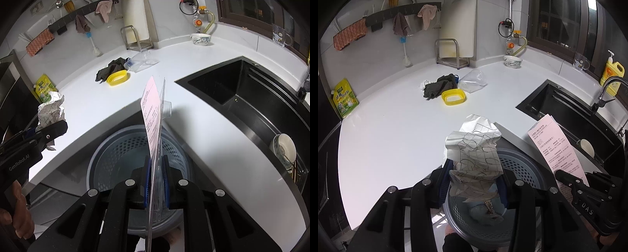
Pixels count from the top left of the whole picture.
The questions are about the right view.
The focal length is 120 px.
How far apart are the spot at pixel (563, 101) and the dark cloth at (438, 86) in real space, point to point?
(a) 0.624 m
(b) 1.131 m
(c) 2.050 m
a
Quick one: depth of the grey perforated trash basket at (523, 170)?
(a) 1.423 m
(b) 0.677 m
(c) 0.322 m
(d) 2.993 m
c
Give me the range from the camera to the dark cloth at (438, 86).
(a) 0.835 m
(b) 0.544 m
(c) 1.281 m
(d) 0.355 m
d
